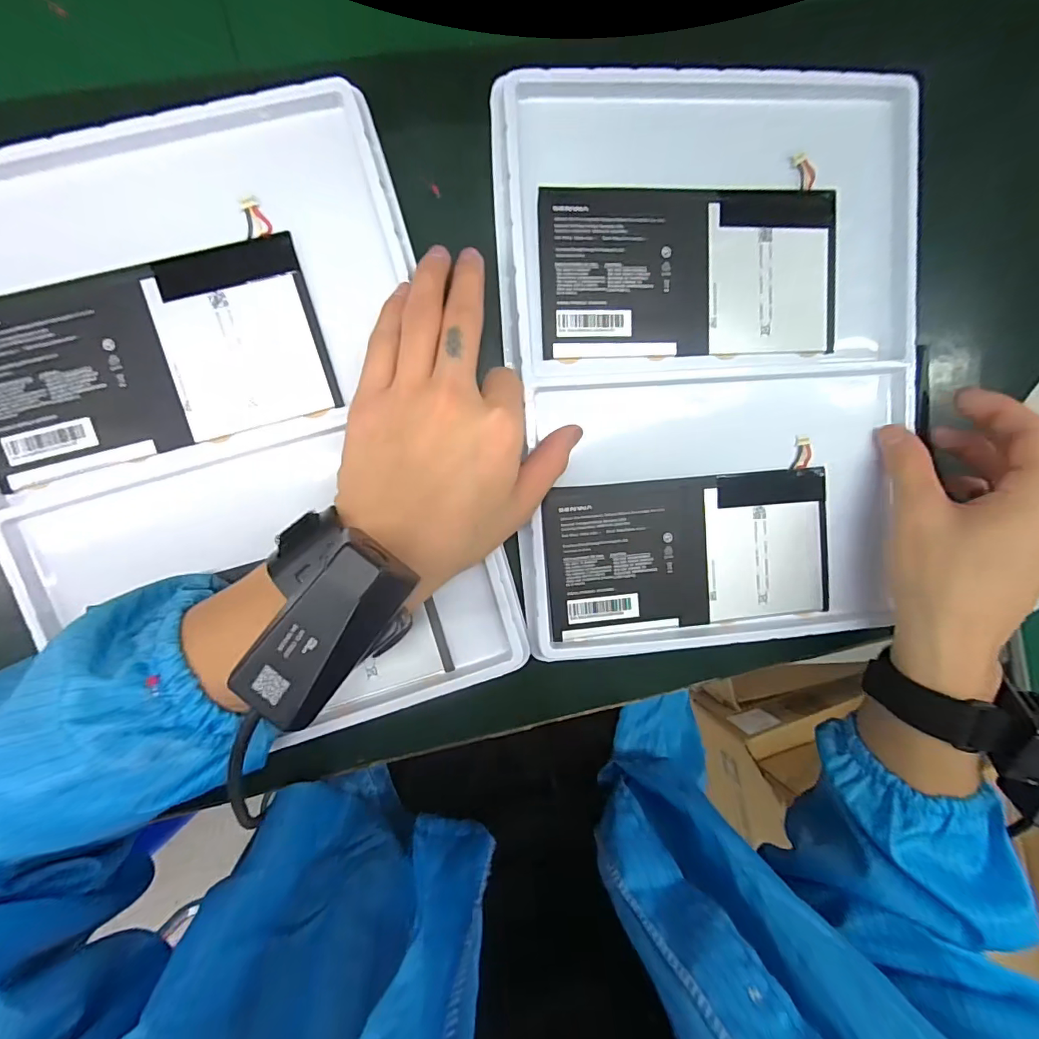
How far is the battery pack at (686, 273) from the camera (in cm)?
28.0
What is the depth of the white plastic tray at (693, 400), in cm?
28.7
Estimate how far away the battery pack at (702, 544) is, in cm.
29.7
